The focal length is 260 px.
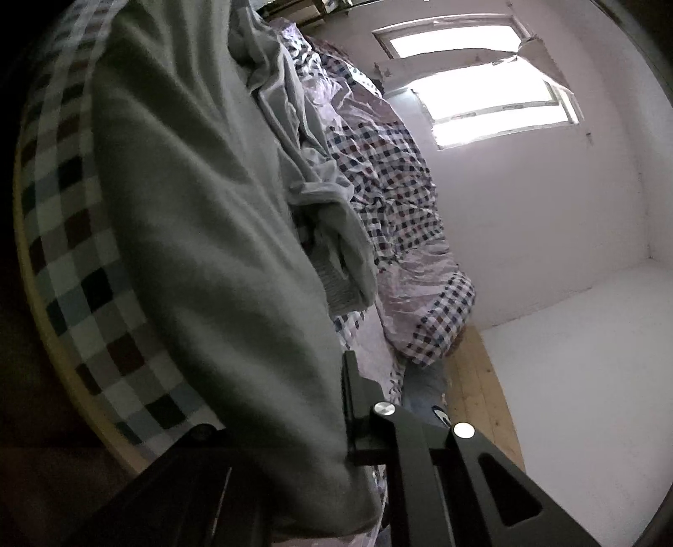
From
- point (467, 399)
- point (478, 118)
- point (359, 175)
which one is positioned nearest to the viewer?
point (359, 175)

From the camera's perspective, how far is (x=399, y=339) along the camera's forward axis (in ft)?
2.979

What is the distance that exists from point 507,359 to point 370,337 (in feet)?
3.453

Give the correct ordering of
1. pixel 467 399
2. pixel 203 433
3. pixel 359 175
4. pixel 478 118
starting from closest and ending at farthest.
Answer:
1. pixel 203 433
2. pixel 359 175
3. pixel 467 399
4. pixel 478 118

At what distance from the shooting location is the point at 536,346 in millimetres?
1110

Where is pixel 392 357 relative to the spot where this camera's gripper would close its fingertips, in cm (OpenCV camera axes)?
(20.1, 18.5, 71.0)

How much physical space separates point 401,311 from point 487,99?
154.3 centimetres

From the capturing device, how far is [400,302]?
0.928 metres

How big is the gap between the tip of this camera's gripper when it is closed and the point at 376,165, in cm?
98.1

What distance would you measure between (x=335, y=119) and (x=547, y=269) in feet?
5.212

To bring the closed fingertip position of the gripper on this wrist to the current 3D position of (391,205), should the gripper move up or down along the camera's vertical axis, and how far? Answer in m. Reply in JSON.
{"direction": "up", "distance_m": 0.377}

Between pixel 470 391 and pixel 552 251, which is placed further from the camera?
pixel 552 251

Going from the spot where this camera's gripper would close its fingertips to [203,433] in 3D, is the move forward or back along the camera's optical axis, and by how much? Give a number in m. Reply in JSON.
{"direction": "back", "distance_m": 0.066}

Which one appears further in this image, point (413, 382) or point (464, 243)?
point (464, 243)

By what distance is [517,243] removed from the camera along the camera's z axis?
4.313 feet

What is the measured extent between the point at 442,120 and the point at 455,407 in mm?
1636

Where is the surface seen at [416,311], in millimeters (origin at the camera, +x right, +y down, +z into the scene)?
(306, 72, 909)

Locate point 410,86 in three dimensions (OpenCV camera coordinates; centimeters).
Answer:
(45.0, -119.4, 109.6)

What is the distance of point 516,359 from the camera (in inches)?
43.89

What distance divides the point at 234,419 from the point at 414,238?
3.709 feet

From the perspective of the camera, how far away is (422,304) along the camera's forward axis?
92.4 cm

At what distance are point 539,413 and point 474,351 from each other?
1.974ft

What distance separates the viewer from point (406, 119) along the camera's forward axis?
1.255 m

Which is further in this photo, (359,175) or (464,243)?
(464,243)

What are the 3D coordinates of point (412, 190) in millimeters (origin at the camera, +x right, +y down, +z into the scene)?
(351, -444, 1039)

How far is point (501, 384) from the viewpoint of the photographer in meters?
1.022

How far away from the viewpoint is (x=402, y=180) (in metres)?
1.007
